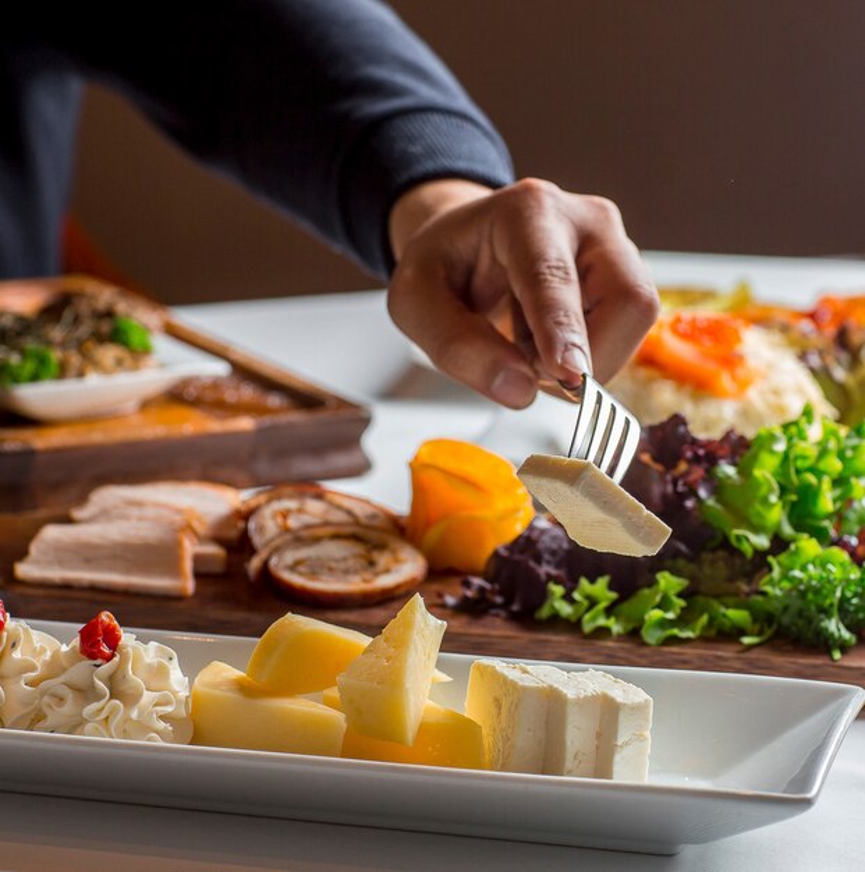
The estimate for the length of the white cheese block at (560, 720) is 60 millimeters.
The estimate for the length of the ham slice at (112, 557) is 70 millimeters.
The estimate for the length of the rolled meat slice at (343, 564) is 69 millimeters.
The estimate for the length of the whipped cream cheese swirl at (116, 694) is 48 millimeters.
